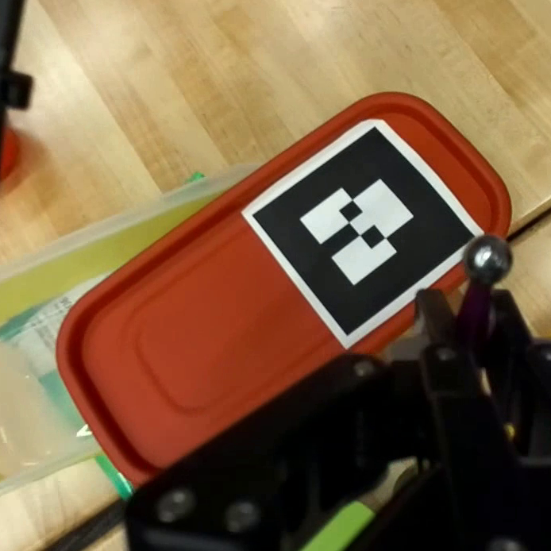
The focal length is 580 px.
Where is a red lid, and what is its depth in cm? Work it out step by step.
Position in the image: (196, 344)
Edges: (86, 420), (476, 150)
Apparent size = sqrt((476 - 86)**2 + (420 - 150)**2) = 474 px
Actual size ~ 23.5 cm
Distance from the camera = focal length * actual size / apparent size = 580 * 23.5 / 474 = 28.8 cm
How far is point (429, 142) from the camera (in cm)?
31.9
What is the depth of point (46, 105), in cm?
45.2
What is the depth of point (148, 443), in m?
0.275
